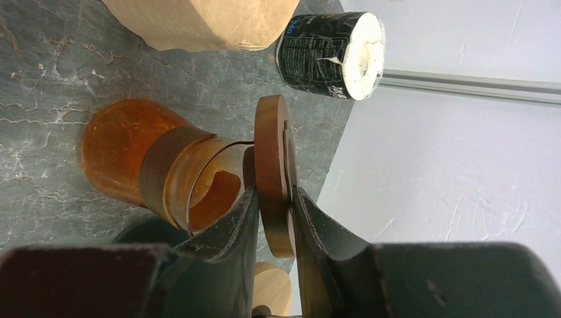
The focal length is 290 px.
Input: How far forward until the jaws are level with the carafe? In centimeters, please. Digits only.
Output: 6.5
Input: The carafe sits on which side of the fingers, left or right?
Output: left
Input: How much distance separates the camera from the dripper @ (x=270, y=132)? In centimeters, please. Digits only.
Output: 12.8
Input: The gripper needs to line up with the dripper; what side-to-side move does that take? In centimeters, please. Digits only. Positive means right.
Output: -0.2
